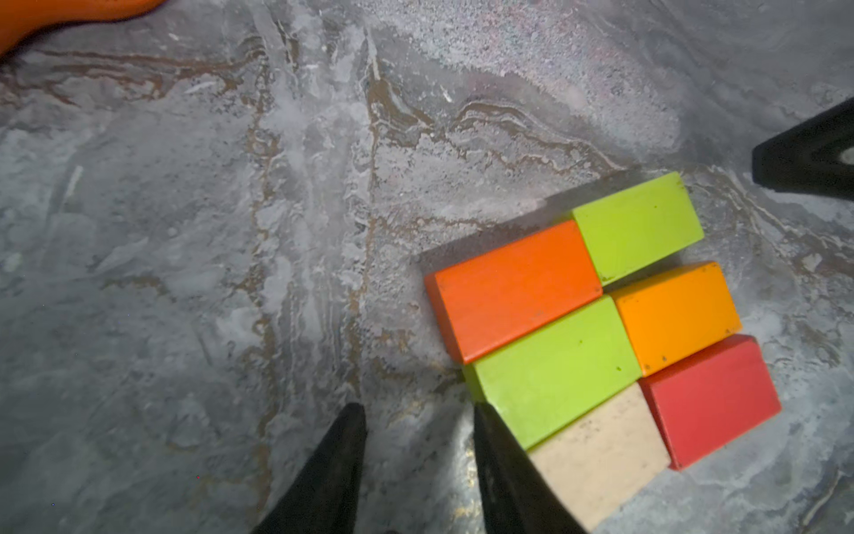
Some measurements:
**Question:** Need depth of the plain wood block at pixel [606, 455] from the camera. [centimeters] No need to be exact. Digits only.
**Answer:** 10

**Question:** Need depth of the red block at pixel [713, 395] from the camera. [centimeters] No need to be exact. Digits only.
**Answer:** 11

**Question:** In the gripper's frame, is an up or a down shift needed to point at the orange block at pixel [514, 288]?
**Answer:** up

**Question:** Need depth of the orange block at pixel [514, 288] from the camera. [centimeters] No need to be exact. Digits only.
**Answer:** 10

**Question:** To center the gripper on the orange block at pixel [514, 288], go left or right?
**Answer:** right

